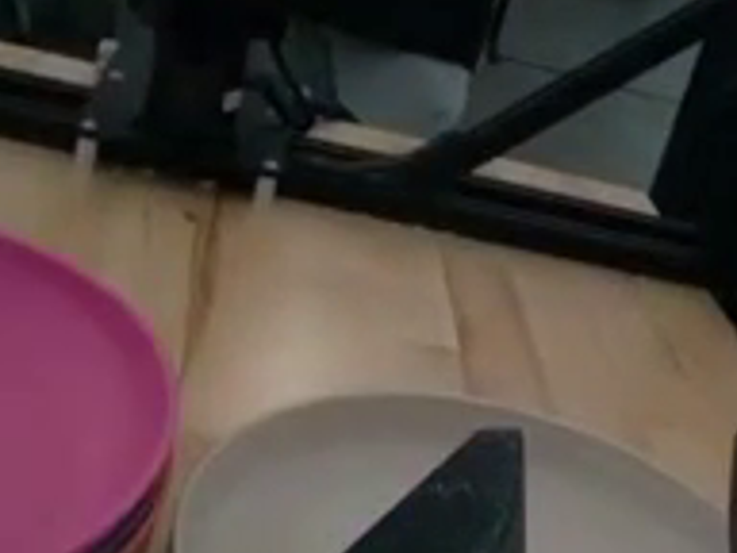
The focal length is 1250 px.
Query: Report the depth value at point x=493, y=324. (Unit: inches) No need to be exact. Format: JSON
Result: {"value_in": 28}
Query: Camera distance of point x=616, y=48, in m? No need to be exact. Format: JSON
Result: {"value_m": 0.85}
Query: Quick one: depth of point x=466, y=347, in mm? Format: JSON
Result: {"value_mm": 665}
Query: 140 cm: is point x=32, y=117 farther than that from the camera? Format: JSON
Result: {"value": false}
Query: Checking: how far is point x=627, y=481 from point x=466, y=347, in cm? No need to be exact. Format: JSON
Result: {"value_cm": 25}
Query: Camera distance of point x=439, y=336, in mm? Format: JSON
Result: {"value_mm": 671}
